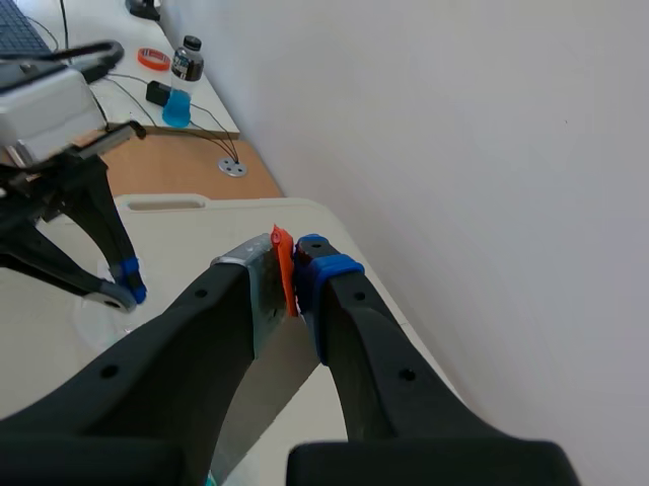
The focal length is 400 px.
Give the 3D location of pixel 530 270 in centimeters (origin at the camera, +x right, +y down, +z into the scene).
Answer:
(29.4, 4.5, 57.8)

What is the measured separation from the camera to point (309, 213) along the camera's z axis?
0.664 m

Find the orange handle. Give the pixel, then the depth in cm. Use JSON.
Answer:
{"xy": [285, 267], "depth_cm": 12.1}

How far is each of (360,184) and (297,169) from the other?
21.9 cm

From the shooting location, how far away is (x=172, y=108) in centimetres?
100.3

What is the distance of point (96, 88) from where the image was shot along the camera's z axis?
0.971 metres

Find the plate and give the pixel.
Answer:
[272, 380]

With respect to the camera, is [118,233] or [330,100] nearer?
[118,233]

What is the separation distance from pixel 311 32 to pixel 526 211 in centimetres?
61.0

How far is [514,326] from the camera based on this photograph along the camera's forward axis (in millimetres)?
605

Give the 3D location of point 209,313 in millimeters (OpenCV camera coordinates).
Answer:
(-26, 15, 84)

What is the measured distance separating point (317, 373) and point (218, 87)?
3.405ft

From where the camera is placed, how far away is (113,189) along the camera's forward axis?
0.797m

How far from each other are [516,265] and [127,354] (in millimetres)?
612

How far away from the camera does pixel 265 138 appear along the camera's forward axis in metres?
1.064

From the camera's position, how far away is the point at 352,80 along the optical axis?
801 millimetres

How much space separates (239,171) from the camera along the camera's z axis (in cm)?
101.6

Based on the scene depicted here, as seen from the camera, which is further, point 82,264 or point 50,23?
point 50,23

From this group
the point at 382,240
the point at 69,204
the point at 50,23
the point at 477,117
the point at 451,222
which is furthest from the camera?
the point at 50,23
